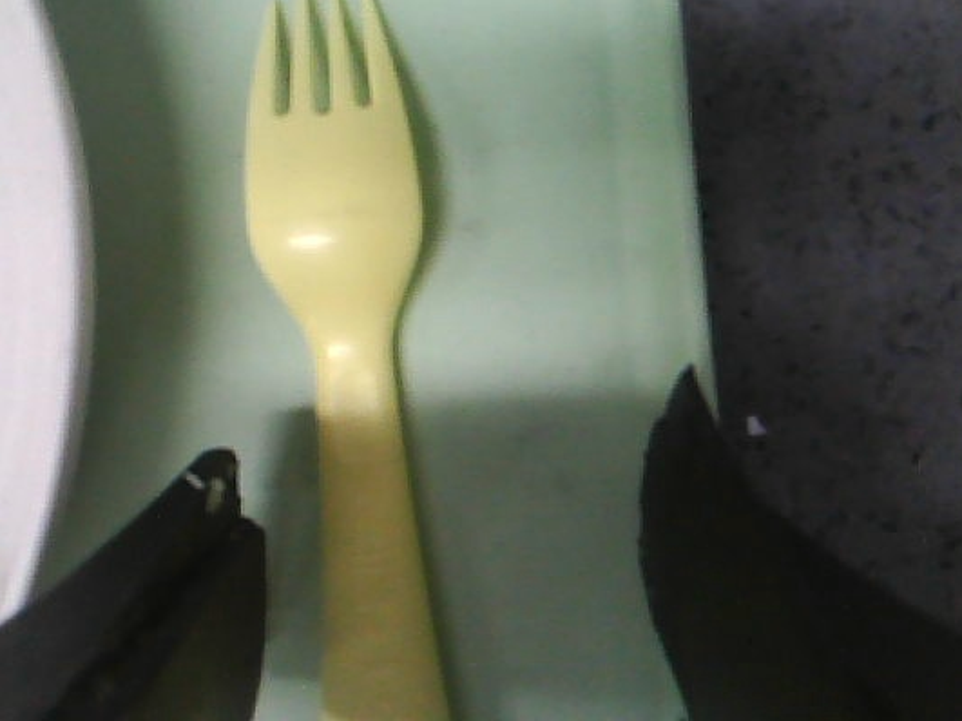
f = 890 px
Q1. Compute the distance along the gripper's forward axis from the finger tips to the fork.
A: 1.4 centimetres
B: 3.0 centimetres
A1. B: 3.0 centimetres

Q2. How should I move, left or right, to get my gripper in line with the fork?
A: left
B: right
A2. A: left

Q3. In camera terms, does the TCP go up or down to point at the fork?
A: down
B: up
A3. B: up

